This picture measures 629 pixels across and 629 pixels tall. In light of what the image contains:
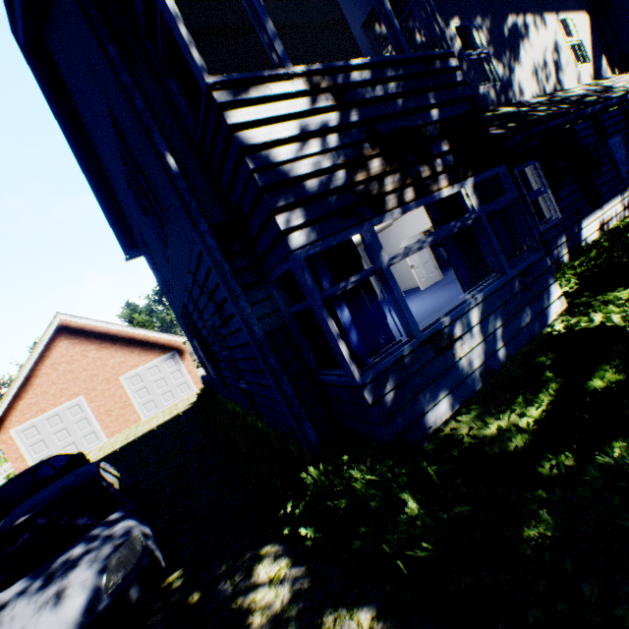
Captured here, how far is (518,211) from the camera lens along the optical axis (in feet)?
16.8

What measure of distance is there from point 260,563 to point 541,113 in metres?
8.90

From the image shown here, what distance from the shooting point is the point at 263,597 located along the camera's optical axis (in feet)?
10.8

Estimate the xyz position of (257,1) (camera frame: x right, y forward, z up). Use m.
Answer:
(-0.64, 3.59, 3.57)

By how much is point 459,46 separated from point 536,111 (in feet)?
7.52

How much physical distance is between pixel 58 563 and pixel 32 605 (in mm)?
469

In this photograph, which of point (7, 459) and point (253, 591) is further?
point (7, 459)

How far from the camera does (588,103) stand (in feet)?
21.4

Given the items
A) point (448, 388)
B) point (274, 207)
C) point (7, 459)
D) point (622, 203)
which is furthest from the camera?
point (7, 459)

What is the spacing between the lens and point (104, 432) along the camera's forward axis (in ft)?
60.5

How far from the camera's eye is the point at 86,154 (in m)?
10.2

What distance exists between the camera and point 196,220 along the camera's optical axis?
400 cm

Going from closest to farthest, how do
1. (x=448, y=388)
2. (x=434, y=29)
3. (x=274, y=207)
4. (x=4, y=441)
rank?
1. (x=274, y=207)
2. (x=448, y=388)
3. (x=434, y=29)
4. (x=4, y=441)

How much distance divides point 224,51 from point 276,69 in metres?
9.81

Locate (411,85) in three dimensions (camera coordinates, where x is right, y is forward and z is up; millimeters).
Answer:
(1370, 4449, 3247)

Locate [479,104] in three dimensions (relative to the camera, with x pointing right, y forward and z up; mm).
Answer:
(3648, 6969, 4649)

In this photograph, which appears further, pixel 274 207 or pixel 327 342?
pixel 327 342

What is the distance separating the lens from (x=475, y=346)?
4223 mm

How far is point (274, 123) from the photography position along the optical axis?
136 inches

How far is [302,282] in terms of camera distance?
343 cm

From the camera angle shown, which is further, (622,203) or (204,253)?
(622,203)

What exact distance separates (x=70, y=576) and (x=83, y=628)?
58cm

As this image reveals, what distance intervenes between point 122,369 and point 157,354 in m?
2.09
